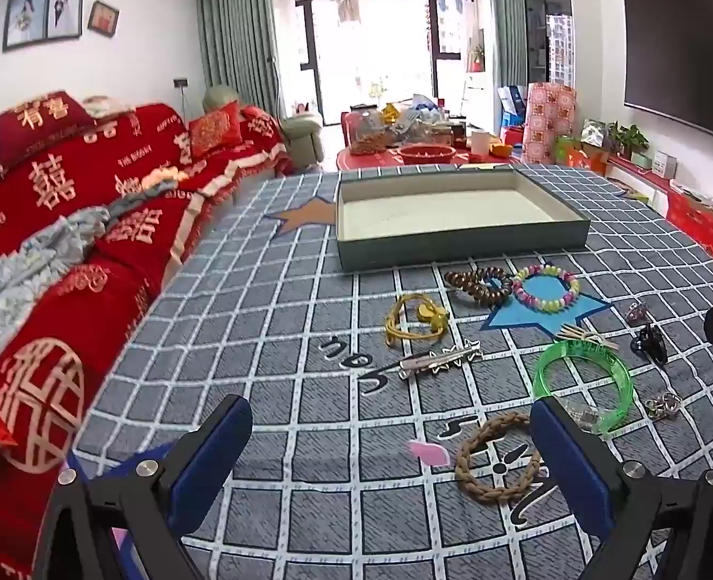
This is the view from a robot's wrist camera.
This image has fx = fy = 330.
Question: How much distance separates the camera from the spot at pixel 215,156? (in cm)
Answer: 169.5 centimetres

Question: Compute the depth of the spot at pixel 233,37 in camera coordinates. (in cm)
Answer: 251.7 centimetres

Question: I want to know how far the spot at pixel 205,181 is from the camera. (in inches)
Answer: 51.8 inches

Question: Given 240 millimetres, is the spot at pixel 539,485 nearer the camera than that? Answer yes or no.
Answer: yes

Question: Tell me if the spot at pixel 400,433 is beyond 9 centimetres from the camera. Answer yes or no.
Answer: yes

